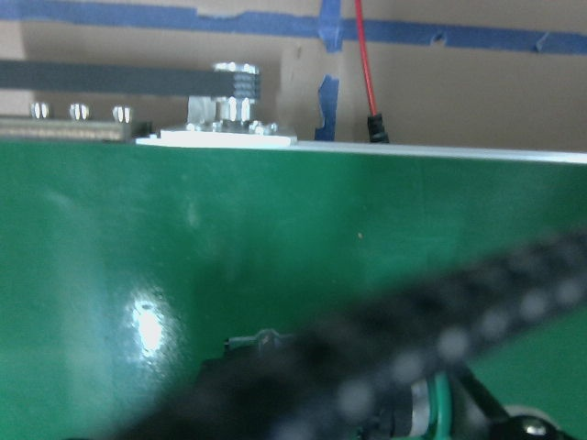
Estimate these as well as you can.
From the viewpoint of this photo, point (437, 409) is 15 cm away.
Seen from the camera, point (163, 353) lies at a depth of 17 cm.
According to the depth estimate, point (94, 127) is 14 cm from the camera.
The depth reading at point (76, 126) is 14 cm.
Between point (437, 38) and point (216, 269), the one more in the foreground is point (216, 269).
